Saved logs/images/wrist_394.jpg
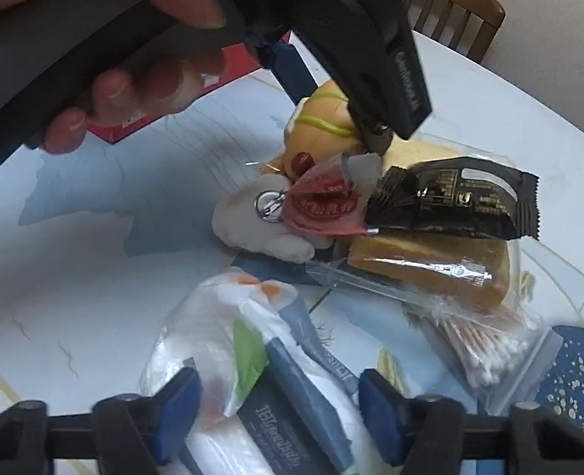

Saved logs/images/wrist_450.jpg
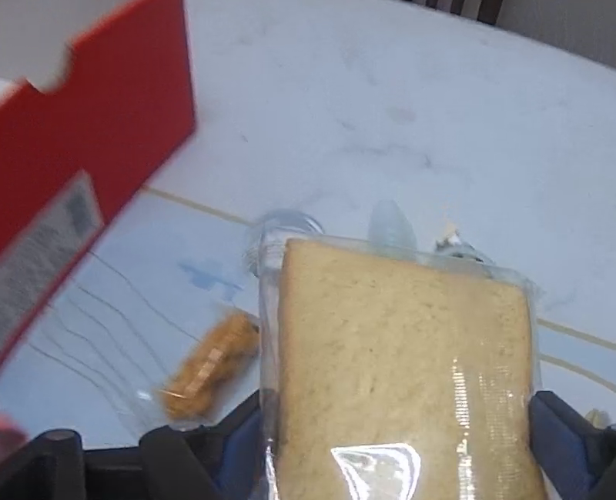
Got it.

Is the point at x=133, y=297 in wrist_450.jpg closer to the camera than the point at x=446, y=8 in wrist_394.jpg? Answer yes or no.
yes
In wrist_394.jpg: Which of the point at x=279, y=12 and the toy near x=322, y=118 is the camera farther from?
the toy near x=322, y=118
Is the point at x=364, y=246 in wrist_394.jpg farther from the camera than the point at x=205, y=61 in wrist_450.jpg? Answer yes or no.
no
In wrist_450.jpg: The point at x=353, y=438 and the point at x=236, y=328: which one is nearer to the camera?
the point at x=353, y=438
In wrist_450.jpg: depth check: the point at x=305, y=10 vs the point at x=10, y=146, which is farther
the point at x=305, y=10
